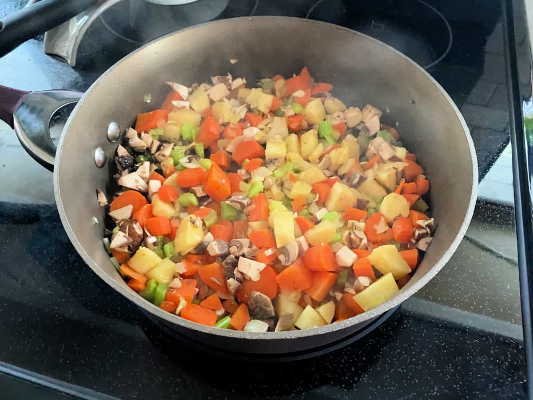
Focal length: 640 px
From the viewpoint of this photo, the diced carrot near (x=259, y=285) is 17.3 inches away.
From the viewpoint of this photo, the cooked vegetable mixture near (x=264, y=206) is 18.8 inches away.
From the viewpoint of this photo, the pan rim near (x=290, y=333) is 14.0 inches away.
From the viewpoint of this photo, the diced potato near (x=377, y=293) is 16.6 inches away.
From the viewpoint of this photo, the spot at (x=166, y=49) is 20.3 inches away.
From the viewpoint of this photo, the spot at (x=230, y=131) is 20.9 inches away.
